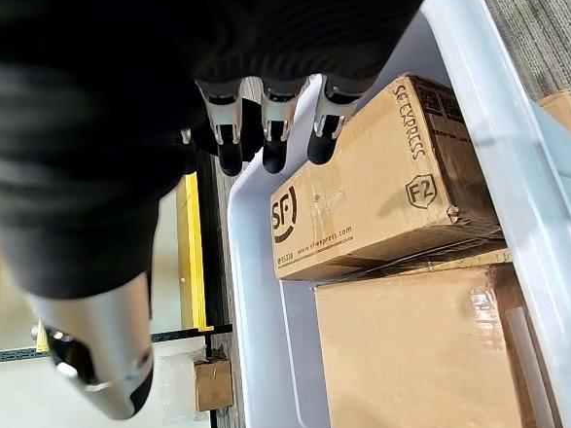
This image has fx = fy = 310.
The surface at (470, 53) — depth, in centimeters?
16.4 cm
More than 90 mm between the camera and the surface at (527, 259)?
yes
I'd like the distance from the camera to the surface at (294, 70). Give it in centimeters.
7.8 cm
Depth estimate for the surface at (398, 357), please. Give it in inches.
11.4 in
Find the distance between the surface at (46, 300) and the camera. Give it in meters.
0.057 m
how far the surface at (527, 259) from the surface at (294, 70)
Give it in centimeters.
13.0 cm
